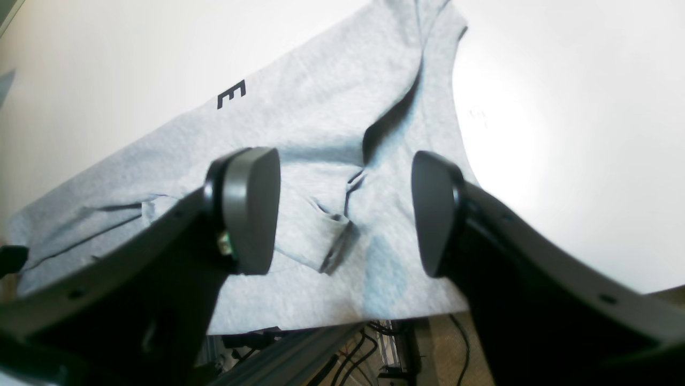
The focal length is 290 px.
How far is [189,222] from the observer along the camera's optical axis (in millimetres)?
74

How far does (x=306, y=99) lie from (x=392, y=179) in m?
0.109

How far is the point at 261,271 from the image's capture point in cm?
9.6

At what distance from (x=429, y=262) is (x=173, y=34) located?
0.393 m

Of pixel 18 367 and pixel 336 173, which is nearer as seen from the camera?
pixel 18 367

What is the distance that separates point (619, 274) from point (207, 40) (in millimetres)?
400

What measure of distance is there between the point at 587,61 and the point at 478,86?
62 millimetres

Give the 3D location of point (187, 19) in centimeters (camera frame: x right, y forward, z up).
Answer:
(-17.9, 33.2, 19.9)

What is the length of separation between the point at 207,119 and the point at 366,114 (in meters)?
0.183

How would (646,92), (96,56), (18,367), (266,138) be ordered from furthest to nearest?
(96,56) > (266,138) > (646,92) > (18,367)

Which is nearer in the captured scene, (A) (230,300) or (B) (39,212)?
(A) (230,300)

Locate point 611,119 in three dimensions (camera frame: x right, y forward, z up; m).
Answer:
(0.157, 0.171, 0.044)

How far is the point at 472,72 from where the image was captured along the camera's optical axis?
204 millimetres

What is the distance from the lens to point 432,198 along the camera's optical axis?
96 mm

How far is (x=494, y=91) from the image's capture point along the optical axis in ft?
0.647

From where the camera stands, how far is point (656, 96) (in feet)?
0.534

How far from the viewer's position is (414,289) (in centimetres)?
20.0

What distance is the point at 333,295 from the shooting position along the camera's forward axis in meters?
0.227

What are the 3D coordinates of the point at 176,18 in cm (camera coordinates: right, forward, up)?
(-19.6, 34.0, 20.4)

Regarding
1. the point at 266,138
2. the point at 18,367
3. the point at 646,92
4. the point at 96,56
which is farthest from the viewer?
the point at 96,56

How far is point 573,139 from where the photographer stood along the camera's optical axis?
17.7 cm

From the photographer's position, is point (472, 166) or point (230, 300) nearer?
point (472, 166)
